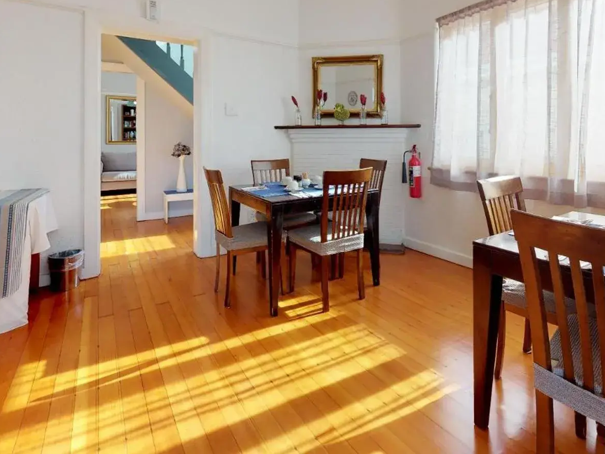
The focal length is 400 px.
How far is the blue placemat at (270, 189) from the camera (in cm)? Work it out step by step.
Opposite edges: (247, 190), (285, 187)
Real size ~ 27.6 cm
Apparent size = sqrt((285 - 247)**2 + (190 - 187)**2) = 38 px
Depth = focal length * real size / apparent size = 400 * 27.6 / 38 = 290.5 cm
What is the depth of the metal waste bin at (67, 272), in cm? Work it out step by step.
Opposite edges: (65, 250), (65, 291)
Real size ~ 30.0 cm
Apparent size = 291 - 250 = 41 px
Depth = focal length * real size / apparent size = 400 * 30.0 / 41 = 292.7 cm
